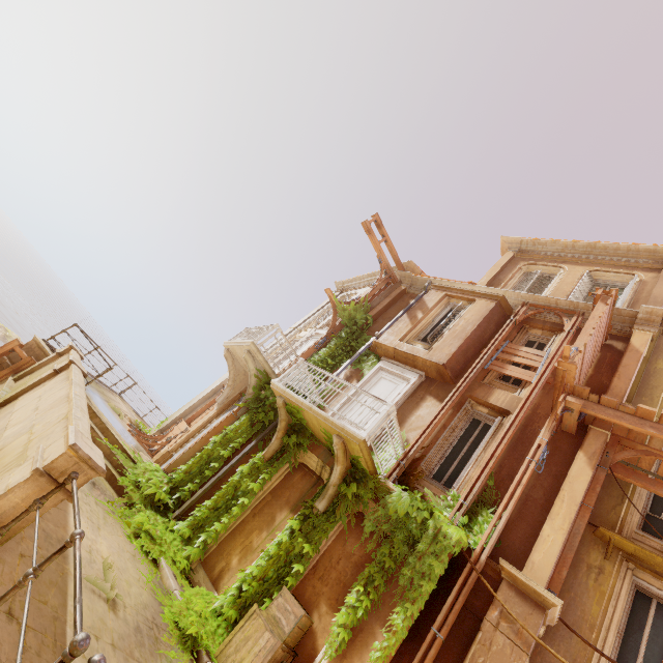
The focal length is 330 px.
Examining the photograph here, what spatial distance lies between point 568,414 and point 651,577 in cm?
350

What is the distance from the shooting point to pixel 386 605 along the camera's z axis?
19.9 ft

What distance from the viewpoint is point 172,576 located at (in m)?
6.82

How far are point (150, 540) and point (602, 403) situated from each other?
409 inches

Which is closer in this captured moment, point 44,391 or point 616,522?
point 44,391

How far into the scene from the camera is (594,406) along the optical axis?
7.39 meters

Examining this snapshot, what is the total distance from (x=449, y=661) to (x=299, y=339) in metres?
12.1

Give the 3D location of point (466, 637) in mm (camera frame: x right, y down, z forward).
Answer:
(2315, 5241, 5676)

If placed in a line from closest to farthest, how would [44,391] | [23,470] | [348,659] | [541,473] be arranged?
[23,470] → [348,659] → [44,391] → [541,473]

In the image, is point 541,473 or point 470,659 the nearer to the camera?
point 470,659

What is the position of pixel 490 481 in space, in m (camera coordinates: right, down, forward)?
(3.57, 3.36, 7.44)

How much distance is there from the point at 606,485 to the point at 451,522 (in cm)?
467

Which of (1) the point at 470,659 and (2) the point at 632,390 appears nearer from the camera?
(1) the point at 470,659

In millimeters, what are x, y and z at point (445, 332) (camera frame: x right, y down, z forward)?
(3952, 18, 11445)

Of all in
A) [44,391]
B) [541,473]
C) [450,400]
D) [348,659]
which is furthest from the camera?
[450,400]

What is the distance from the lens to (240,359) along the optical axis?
13422 mm

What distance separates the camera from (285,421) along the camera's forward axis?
369 inches

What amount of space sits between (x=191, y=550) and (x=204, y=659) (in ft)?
8.66

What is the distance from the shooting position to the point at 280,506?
8.55 m

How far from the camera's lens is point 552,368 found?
930 cm

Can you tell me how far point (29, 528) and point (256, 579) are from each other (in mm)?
4343

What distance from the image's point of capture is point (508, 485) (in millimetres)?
7434

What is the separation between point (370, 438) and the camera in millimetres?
7383
